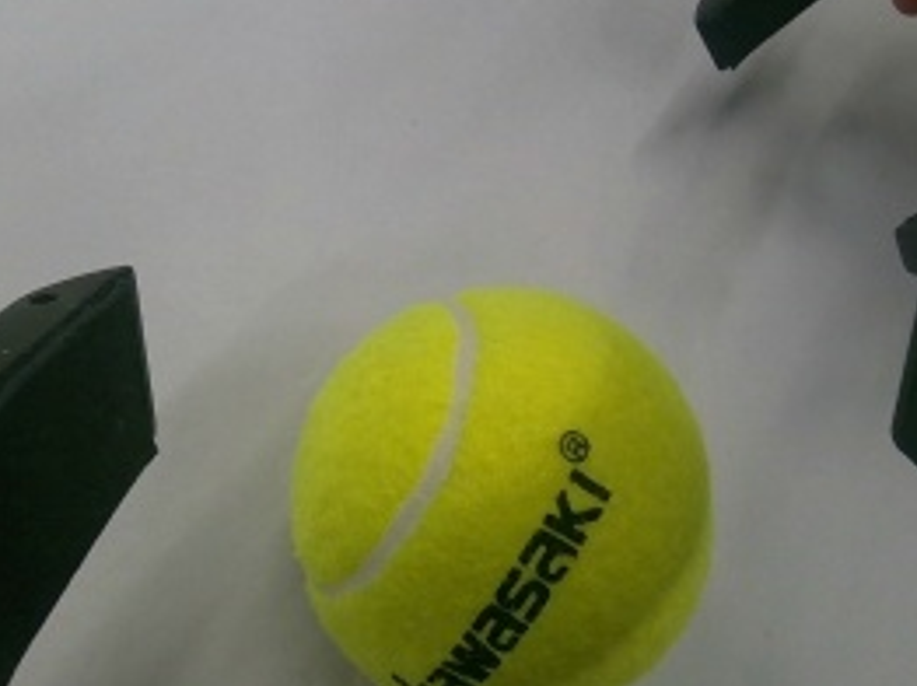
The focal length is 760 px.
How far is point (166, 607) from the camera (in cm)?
13.4
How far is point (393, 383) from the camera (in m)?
0.11
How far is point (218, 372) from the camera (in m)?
0.16
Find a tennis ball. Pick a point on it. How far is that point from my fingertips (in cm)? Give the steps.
Where the fingertips would meet: at (509, 297), depth ≈ 11.2 cm
Tennis ball: at (498, 474), depth ≈ 9.5 cm
Forward = object depth − fingertip depth = 9.5 − 11.2 = -1.7 cm
Right of the fingertips ≈ -0.3 cm
Down from the fingertips ≈ 2.2 cm
Total distance = √(forward² + right² + down²) = √((-1.7)² + (-0.3)² + 2.2²) = 2.8 cm
